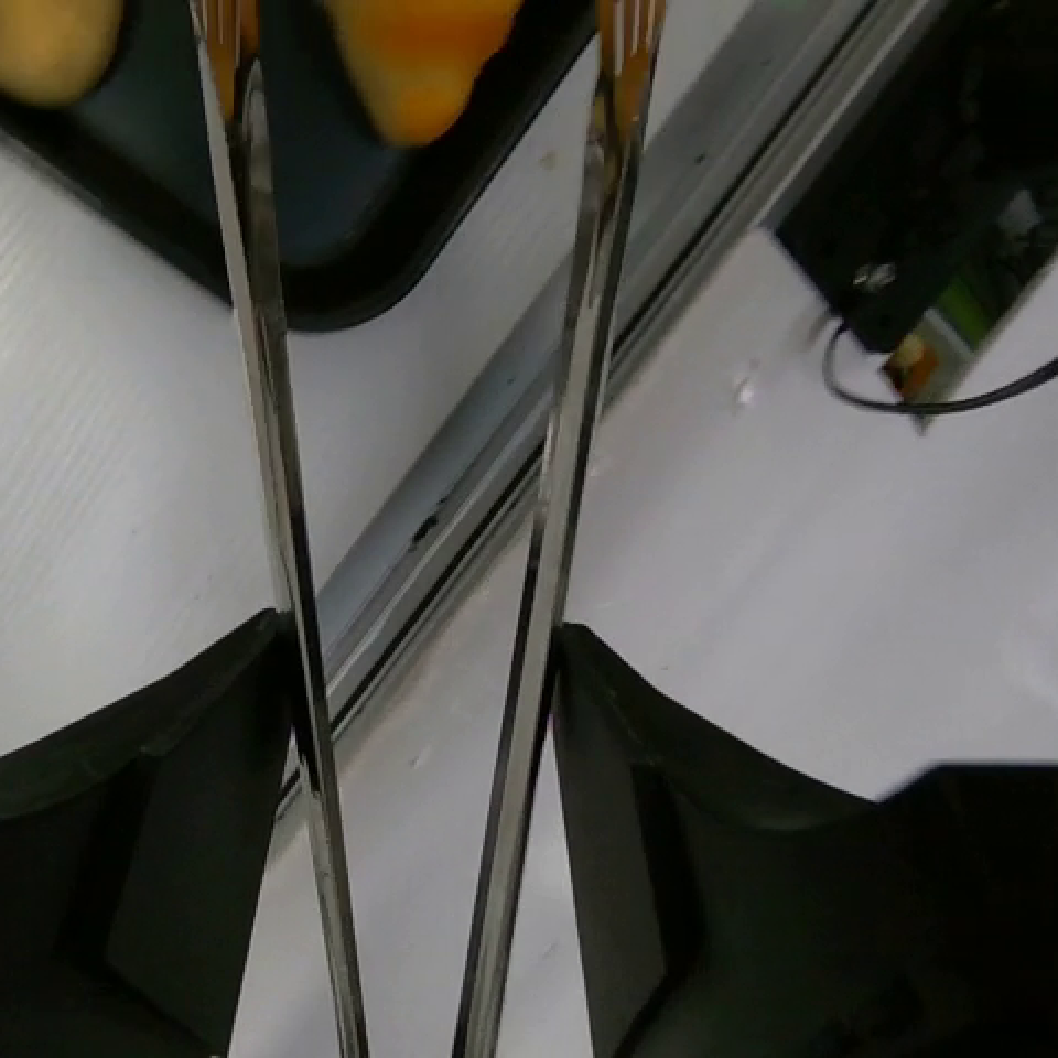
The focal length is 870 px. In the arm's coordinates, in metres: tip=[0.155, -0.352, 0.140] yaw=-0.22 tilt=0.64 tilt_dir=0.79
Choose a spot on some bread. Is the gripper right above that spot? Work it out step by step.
Bread: pixel (417, 54)
Going straight down, the gripper lands at: (282, 454)
Offset right in the image ≈ 0.034 m
Offset up in the image ≈ 0.106 m
Image right, in the arm's axes = (cos(yaw), sin(yaw)) = (cos(-0.22), sin(-0.22)) = (0.976, -0.218)
Image up, in the arm's axes = (-sin(yaw), cos(yaw)) = (0.218, 0.976)
Move = offset right × image right + offset up × image up = 0.034 × (0.976, -0.218) + 0.106 × (0.218, 0.976) = (0.056, 0.096) m
Goal = tip + move = (0.155, -0.352) + (0.056, 0.096) = (0.211, -0.256) m
Distance to move = √(0.056² + 0.096²) = 0.111 m
Lined up (within 0.02 m)? 0.111 ≥ 0.02, so no
